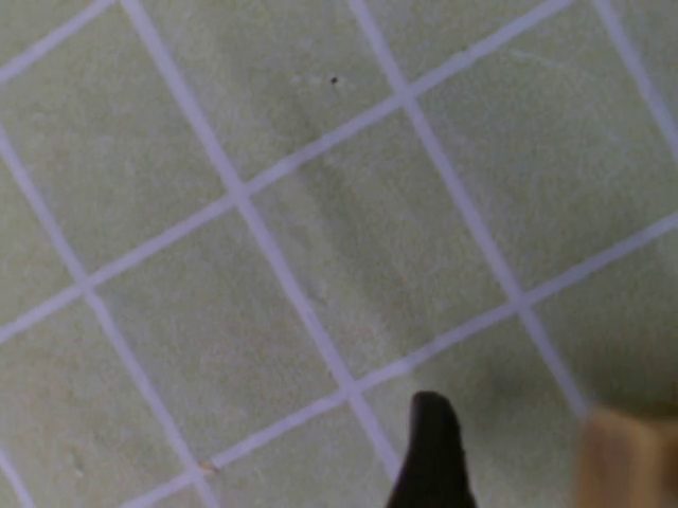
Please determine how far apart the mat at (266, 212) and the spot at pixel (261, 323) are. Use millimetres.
25 millimetres.
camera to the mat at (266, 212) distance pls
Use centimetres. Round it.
14 centimetres.
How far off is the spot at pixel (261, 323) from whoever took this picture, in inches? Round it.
6 inches.
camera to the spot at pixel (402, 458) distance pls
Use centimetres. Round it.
14 centimetres.
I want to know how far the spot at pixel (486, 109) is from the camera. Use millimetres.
135 millimetres.
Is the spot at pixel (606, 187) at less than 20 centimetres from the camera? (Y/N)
Y.
